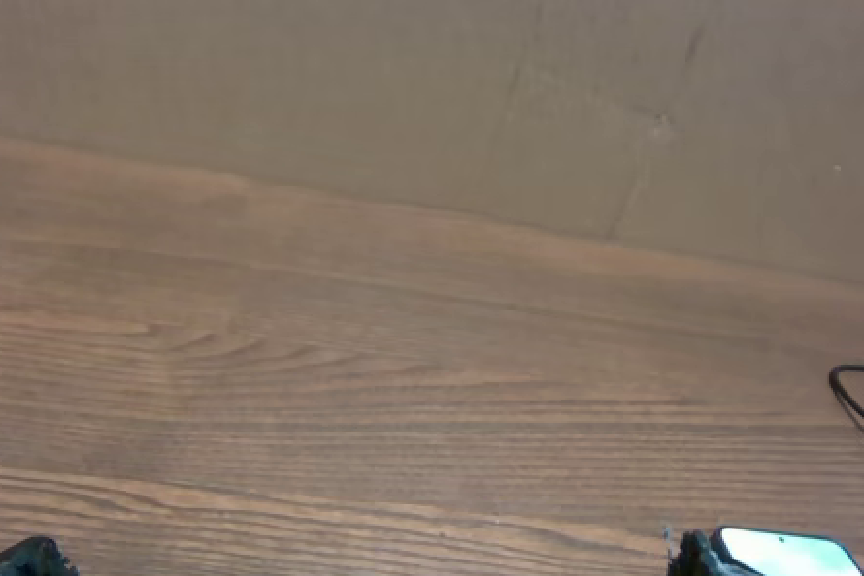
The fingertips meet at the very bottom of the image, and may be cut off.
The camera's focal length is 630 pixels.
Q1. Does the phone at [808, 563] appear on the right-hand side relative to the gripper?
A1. Yes.

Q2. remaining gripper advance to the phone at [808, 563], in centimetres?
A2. 17.1 centimetres.

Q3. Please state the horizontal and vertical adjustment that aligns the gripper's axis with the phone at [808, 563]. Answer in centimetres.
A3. Right 22.4 centimetres / down 16.9 centimetres.

